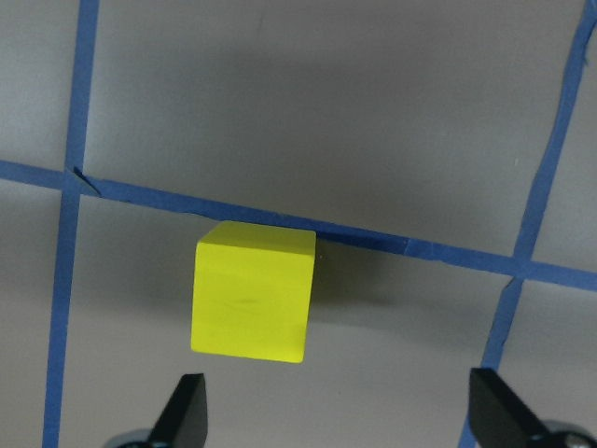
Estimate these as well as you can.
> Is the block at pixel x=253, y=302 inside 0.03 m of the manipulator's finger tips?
no
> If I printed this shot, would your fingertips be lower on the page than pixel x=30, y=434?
no
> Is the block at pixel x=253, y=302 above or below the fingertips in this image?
above
